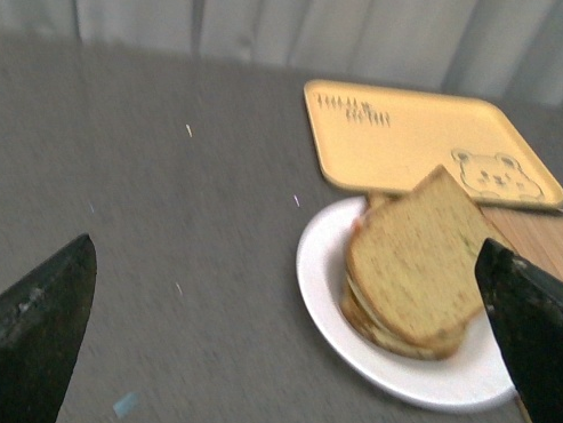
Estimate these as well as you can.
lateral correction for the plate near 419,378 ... Right
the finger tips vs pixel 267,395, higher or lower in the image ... Higher
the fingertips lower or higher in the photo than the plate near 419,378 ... Higher
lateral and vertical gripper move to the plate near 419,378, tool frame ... Right 12 centimetres, down 23 centimetres
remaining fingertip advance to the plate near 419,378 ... 14 centimetres
